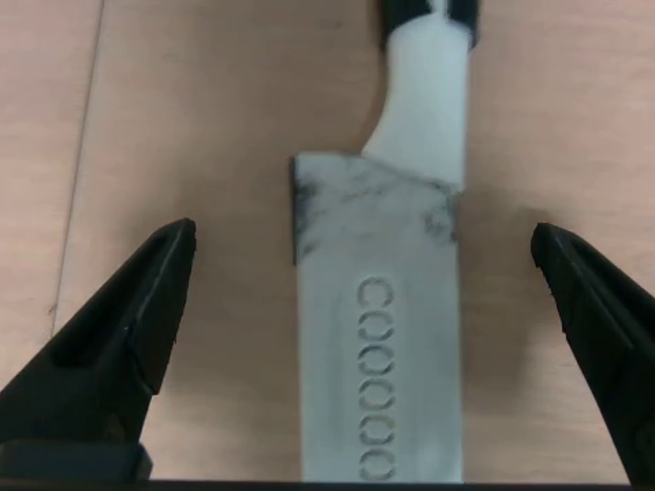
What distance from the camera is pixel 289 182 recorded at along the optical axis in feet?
0.44

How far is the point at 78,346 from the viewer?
79mm

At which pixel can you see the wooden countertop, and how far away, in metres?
[10,163], 0.135 metres

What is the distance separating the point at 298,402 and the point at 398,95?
9.0 cm

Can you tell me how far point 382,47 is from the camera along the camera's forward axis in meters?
0.14

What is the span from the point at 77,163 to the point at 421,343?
0.373ft

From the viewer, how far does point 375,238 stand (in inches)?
4.75

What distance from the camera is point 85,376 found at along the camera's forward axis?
0.234 ft

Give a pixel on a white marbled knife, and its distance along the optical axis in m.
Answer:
(376, 341), 0.118 m

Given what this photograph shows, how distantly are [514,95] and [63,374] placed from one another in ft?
0.45

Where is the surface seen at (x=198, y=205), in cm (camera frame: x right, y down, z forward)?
(-3.8, -1.2, 13.3)

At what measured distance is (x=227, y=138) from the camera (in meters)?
0.14

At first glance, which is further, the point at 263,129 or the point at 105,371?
the point at 263,129

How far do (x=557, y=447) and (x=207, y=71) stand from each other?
5.97 inches

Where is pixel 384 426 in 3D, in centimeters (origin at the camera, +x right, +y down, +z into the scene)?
(1.5, 4.7, 11.7)

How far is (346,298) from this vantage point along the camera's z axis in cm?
12.0

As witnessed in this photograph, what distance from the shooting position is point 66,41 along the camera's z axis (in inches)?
5.54

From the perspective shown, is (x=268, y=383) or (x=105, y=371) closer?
(x=105, y=371)
